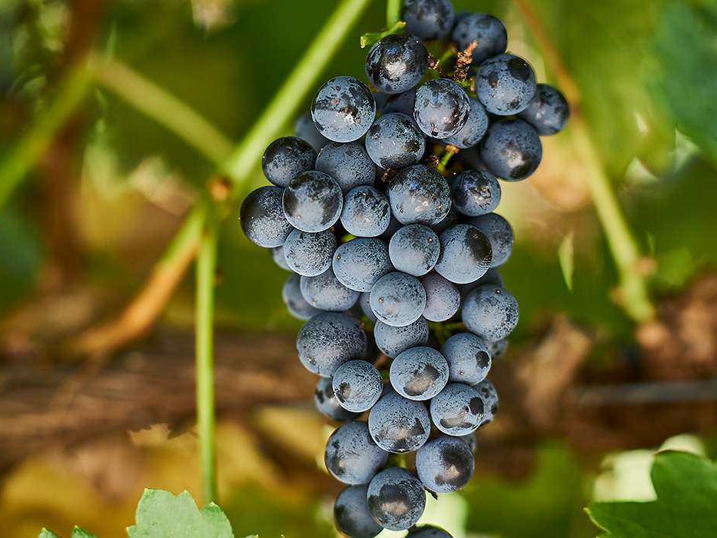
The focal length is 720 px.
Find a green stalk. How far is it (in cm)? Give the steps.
Pixel: (207, 364)
Edge pixels: (207, 229), (207, 503)
Size in pixels = 503 - 229 = 274 px
Physical size ~ 6.8 cm
Distance = focal length * physical size / size in pixels = 720 * 6.8 / 274 = 17.9 cm
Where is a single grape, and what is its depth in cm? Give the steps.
Pixel: (330, 343)
Edge pixels: (299, 357), (361, 329)
Size in pixels = sqrt((361 - 299)**2 + (357 - 329)**2) = 68 px
Physical size ~ 1.3 cm
Distance = focal length * physical size / size in pixels = 720 * 1.3 / 68 = 13.8 cm
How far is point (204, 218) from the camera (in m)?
0.189
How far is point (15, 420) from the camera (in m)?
0.226
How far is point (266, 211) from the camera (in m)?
0.137
